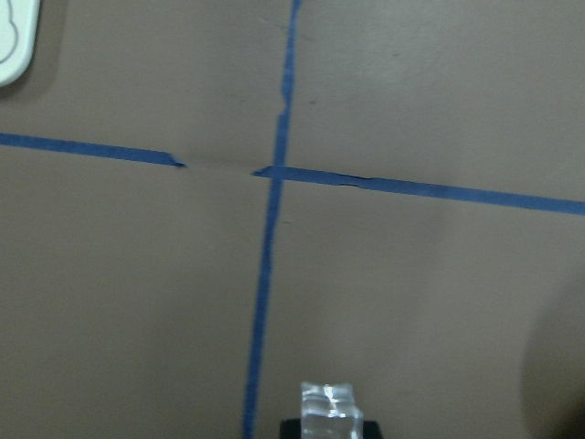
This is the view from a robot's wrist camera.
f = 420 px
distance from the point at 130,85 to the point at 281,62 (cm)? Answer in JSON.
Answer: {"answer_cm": 12.2}
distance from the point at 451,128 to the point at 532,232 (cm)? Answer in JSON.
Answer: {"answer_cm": 10.0}
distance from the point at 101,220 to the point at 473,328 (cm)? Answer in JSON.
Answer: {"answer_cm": 29.9}
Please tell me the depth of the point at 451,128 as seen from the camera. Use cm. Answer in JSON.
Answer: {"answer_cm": 32.3}
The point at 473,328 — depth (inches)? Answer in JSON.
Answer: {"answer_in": 12.6}
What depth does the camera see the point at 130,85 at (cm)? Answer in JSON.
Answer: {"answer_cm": 33.6}
